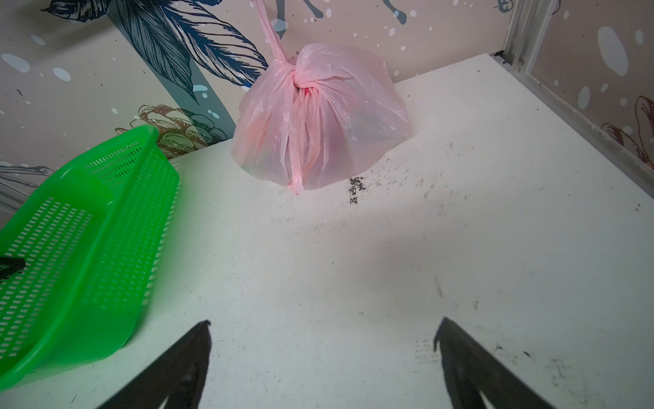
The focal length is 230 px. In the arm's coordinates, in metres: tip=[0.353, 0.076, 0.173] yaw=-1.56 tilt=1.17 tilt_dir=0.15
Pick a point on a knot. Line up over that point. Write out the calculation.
Knot: pixel (300, 82)
Where the gripper would land: (375, 369)
Error right in the picture ≈ -0.040 m
Error up in the picture ≈ 0.282 m
Picture right, in the arm's axes = (cos(yaw), sin(yaw)) = (cos(-1.56), sin(-1.56)) = (0.011, -1.000)
Picture up, in the arm's axes = (-sin(yaw), cos(yaw)) = (1.000, 0.011)
Move = error right × picture right + error up × picture up = -0.040 × (0.011, -1.000) + 0.282 × (1.000, 0.011) = (0.282, 0.043) m
Target = tip + move = (0.353, 0.076) + (0.282, 0.043) = (0.635, 0.119) m
Length of the move = √(0.282² + 0.043²) = 0.285 m
Lined up before moving (within 0.02 m)? 0.285 ≥ 0.02, so no
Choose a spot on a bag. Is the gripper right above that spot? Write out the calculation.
Bag: pixel (318, 123)
Where the gripper would land: (375, 369)
Error right in the picture ≈ -0.023 m
Error up in the picture ≈ 0.225 m
Picture right, in the arm's axes = (cos(yaw), sin(yaw)) = (cos(-1.56), sin(-1.56)) = (0.011, -1.000)
Picture up, in the arm's axes = (-sin(yaw), cos(yaw)) = (1.000, 0.011)
Move = error right × picture right + error up × picture up = -0.023 × (0.011, -1.000) + 0.225 × (1.000, 0.011) = (0.225, 0.025) m
Target = tip + move = (0.353, 0.076) + (0.225, 0.025) = (0.578, 0.101) m
Length of the move = √(0.225² + 0.025²) = 0.226 m
Lined up (within 0.02 m)? 0.226 ≥ 0.02, so no
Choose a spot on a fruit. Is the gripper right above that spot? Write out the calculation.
Fruit: pixel (253, 133)
Where the gripper would land: (375, 369)
Error right in the picture ≈ -0.132 m
Error up in the picture ≈ 0.271 m
Picture right, in the arm's axes = (cos(yaw), sin(yaw)) = (cos(-1.56), sin(-1.56)) = (0.011, -1.000)
Picture up, in the arm's axes = (-sin(yaw), cos(yaw)) = (1.000, 0.011)
Move = error right × picture right + error up × picture up = -0.132 × (0.011, -1.000) + 0.271 × (1.000, 0.011) = (0.270, 0.135) m
Target = tip + move = (0.353, 0.076) + (0.270, 0.135) = (0.623, 0.211) m
Length of the move = √(0.270² + 0.135²) = 0.302 m
Lined up (within 0.02 m)? 0.302 ≥ 0.02, so no
